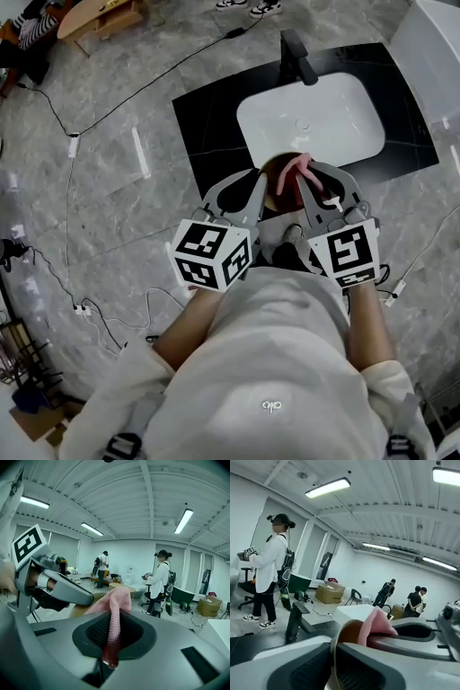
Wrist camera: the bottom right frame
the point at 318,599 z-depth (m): 3.5
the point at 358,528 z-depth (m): 4.2
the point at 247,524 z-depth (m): 2.1
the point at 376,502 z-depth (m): 2.4
